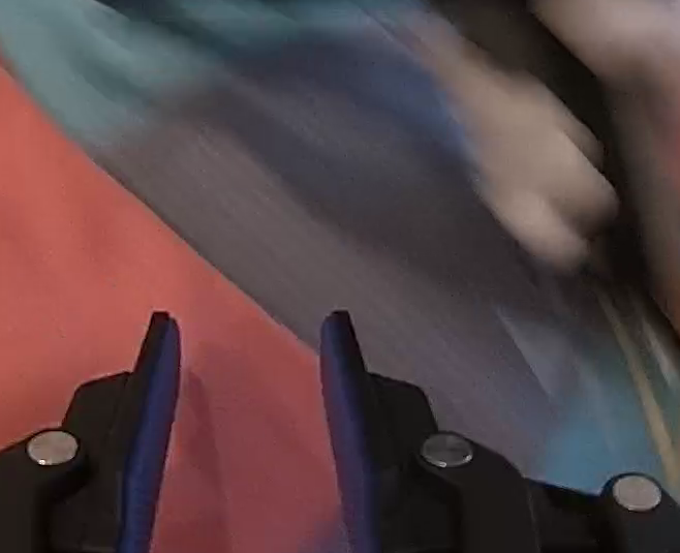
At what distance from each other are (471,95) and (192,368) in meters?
0.111

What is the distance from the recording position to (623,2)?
157 mm

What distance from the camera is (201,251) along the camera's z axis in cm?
18.1

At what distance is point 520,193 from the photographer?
0.187m

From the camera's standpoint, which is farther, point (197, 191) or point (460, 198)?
point (460, 198)

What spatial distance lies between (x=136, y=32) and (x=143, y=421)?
160 millimetres

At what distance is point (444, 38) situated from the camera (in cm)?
17.9

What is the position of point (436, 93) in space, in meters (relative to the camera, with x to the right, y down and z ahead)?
(0.042, -0.077, 0.262)

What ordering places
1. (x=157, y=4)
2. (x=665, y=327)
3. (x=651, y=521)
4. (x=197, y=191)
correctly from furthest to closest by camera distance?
(x=665, y=327) > (x=157, y=4) > (x=197, y=191) > (x=651, y=521)

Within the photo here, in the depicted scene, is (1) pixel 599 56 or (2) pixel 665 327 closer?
(1) pixel 599 56

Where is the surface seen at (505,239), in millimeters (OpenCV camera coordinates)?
(64, -13, 240)

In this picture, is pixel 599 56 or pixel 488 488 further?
pixel 599 56

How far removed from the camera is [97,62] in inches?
7.50

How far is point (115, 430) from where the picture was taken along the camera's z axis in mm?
89

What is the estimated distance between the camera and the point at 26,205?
0.156 meters

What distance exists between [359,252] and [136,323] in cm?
7.8

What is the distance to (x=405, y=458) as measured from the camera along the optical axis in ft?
0.290

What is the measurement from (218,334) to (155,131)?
7.0 centimetres

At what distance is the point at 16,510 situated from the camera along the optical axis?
0.067 m

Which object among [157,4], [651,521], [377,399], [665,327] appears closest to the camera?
[651,521]

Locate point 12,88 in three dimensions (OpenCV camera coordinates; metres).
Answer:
(-0.096, -0.053, 0.163)

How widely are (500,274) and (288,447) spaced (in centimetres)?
10.8

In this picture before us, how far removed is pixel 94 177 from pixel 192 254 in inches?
1.40
